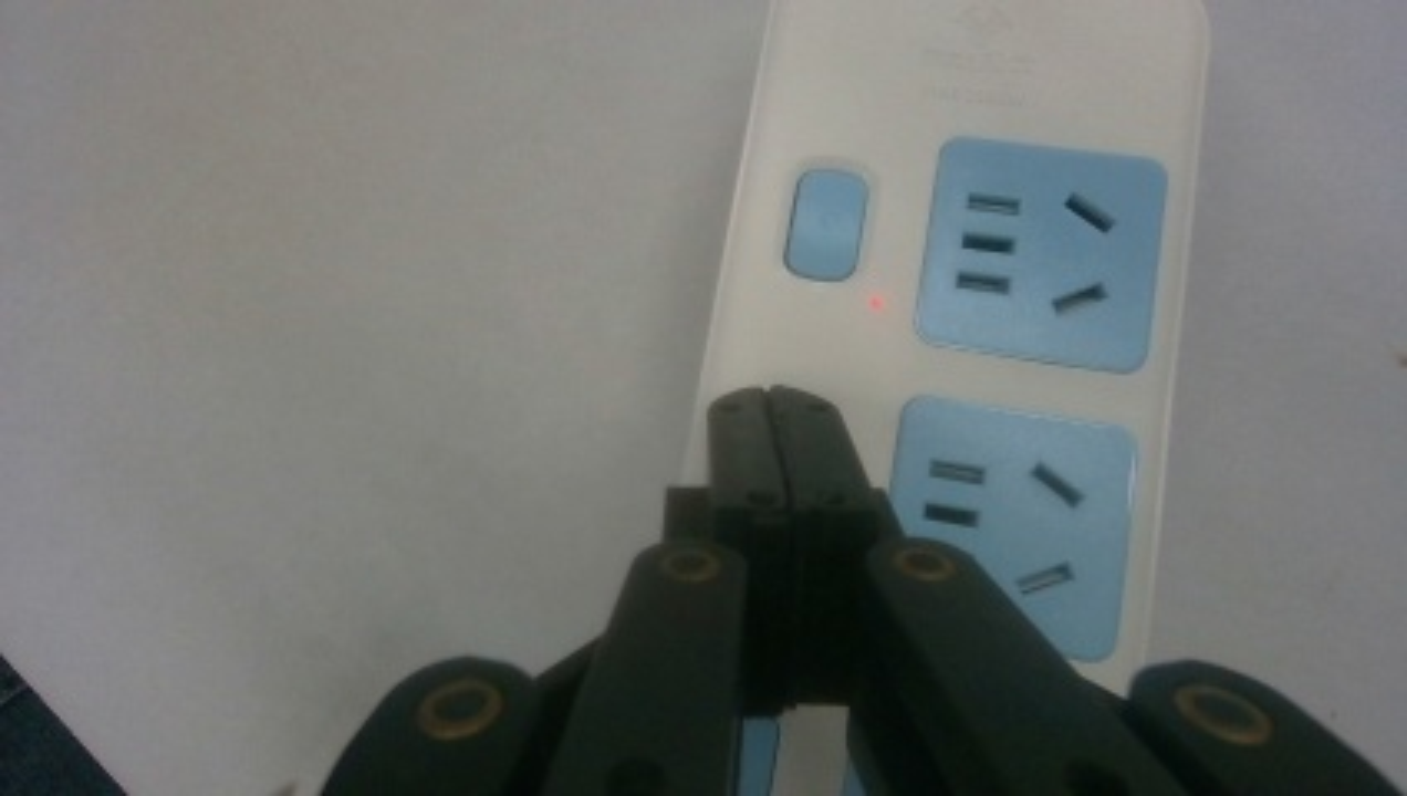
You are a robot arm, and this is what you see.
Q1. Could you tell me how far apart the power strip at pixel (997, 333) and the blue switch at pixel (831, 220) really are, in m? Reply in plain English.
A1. Straight-line distance, the power strip at pixel (997, 333) to the blue switch at pixel (831, 220): 0.03 m.

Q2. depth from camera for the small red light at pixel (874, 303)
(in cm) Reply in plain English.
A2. The distance between the lens and the small red light at pixel (874, 303) is 11 cm.

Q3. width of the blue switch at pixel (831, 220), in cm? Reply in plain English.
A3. The blue switch at pixel (831, 220) has a width of 1 cm.

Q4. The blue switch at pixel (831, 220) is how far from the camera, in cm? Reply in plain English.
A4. The camera is separated from the blue switch at pixel (831, 220) by 11 cm.

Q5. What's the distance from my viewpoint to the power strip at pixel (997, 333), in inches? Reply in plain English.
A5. Looking through the camera, the power strip at pixel (997, 333) is about 4 in away.

